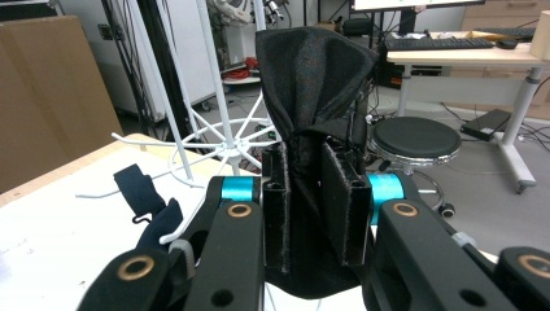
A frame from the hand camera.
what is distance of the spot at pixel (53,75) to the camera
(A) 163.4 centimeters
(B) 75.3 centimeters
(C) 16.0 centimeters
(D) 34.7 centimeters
(A)

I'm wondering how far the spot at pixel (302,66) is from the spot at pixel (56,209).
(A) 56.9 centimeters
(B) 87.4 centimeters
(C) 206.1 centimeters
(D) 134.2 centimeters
(A)

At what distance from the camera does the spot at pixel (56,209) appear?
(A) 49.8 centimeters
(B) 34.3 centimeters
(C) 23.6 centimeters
(A)

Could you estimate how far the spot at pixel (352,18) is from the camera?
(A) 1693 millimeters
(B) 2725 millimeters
(B)

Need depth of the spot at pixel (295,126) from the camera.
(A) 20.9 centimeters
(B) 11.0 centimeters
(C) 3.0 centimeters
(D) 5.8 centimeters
(B)

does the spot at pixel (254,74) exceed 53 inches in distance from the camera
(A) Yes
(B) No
(A)

